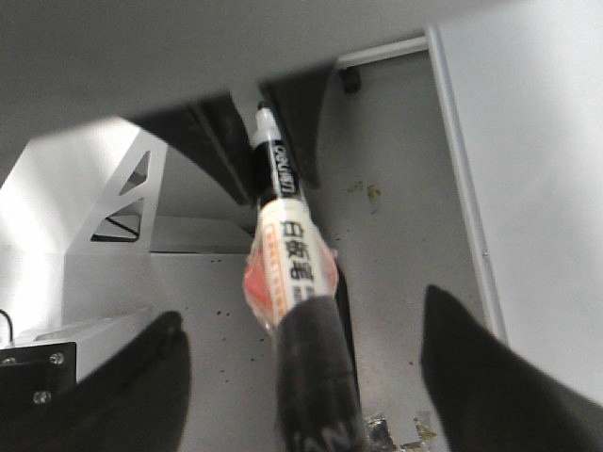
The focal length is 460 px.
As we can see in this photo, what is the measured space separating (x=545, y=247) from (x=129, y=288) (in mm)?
438

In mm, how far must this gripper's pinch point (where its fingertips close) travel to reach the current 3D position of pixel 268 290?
21

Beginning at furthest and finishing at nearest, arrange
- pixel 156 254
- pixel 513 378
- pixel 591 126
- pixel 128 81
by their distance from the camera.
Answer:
pixel 156 254 → pixel 591 126 → pixel 128 81 → pixel 513 378

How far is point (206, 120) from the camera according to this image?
0.392 ft

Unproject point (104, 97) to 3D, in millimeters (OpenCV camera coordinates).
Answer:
(-44, -27, 105)

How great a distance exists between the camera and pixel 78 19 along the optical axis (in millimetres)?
81

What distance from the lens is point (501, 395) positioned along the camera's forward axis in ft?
0.25

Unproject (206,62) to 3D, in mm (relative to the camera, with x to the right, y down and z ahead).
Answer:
(-19, -32, 97)

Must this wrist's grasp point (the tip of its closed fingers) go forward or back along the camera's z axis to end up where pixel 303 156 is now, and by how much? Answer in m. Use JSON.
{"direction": "forward", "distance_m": 0.026}

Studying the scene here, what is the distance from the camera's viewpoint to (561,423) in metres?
0.07

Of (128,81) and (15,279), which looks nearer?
(128,81)

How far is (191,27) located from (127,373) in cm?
6.4

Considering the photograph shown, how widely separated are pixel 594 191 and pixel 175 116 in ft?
0.89

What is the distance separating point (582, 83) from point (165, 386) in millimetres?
307

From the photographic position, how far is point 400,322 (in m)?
1.02

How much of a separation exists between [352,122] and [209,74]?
108.8cm

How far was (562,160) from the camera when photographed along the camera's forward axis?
0.31 m

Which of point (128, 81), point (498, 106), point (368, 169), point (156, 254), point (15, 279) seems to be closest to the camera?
point (128, 81)

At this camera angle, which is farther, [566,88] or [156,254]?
[156,254]

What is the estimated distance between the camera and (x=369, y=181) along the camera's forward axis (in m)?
1.11

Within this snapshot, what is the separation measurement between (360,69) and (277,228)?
3.695 feet

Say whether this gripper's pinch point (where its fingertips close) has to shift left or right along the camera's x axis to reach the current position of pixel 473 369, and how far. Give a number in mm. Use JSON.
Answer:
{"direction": "right", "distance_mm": 29}

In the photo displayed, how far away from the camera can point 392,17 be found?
12.2 centimetres

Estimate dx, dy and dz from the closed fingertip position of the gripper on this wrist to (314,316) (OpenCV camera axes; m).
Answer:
(0.001, -0.006, 0.001)

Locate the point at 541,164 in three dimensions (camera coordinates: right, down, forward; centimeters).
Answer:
(16.8, -3.5, 32.3)

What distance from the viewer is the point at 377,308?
1035 mm

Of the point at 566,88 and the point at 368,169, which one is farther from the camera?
the point at 368,169
